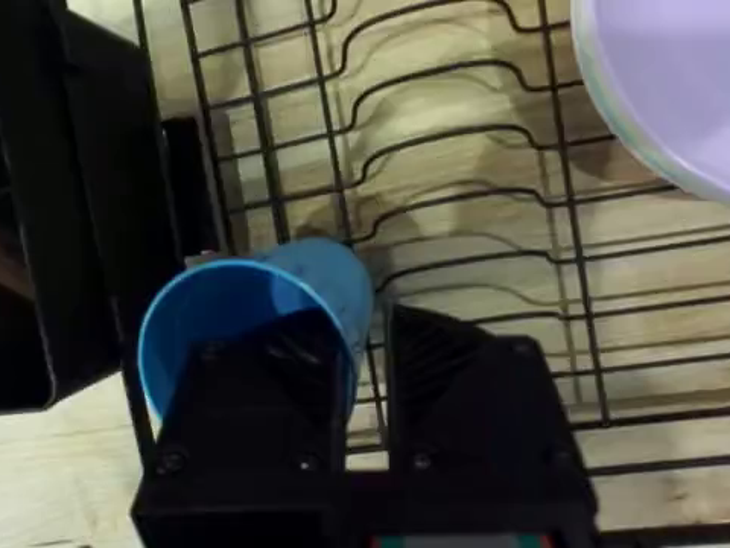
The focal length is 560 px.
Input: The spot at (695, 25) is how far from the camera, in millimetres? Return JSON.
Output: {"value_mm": 227}
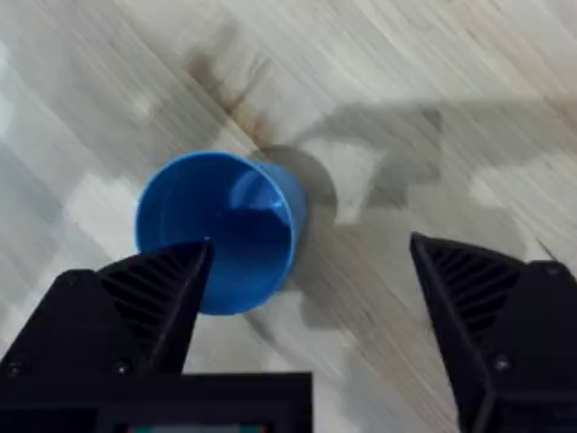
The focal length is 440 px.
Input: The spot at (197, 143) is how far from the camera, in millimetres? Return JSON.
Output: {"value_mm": 304}
